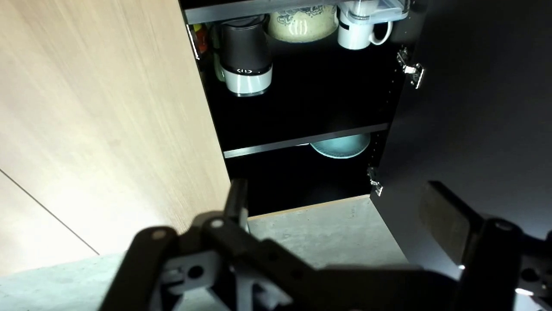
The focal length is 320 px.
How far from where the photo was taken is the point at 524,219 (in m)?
0.49

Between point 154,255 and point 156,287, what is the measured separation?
0.01 metres

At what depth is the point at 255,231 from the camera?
1844 millimetres

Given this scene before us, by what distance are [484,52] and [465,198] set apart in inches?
10.49

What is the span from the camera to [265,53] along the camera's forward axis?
2.058ft

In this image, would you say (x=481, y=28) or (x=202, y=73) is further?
(x=202, y=73)

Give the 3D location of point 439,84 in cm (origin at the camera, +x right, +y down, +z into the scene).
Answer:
(30.2, -13.2, 58.9)

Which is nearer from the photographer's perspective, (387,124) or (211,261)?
(211,261)

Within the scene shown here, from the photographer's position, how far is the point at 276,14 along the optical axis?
64.4cm

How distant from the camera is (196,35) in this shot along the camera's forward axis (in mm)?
574

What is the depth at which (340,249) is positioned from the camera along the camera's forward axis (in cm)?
218.2

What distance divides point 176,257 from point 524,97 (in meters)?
0.52

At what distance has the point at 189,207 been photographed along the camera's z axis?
83.9 cm

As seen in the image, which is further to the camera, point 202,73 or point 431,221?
point 202,73

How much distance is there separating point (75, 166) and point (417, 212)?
774 mm

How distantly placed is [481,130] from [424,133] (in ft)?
0.44

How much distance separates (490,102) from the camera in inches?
19.70

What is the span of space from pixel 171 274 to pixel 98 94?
542 millimetres

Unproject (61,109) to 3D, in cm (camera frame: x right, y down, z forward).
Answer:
(-38.3, -8.2, 56.2)

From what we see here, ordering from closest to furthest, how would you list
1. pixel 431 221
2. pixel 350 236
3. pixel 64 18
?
pixel 431 221 → pixel 64 18 → pixel 350 236

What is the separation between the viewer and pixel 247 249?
0.305 ft

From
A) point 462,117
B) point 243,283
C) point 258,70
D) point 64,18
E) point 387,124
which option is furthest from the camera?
point 387,124

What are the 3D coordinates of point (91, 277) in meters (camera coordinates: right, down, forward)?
(-1.274, 0.834, 2.170)
